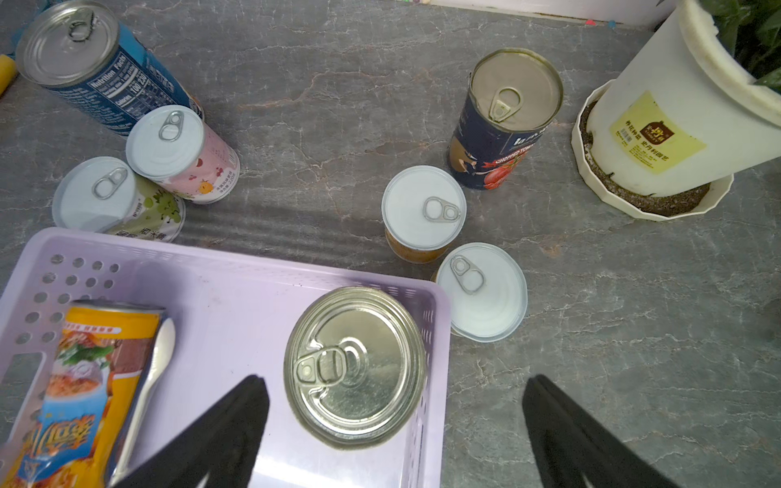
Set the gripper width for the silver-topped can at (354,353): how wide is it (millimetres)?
85 millimetres.

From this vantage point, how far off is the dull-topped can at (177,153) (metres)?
0.260 metres.

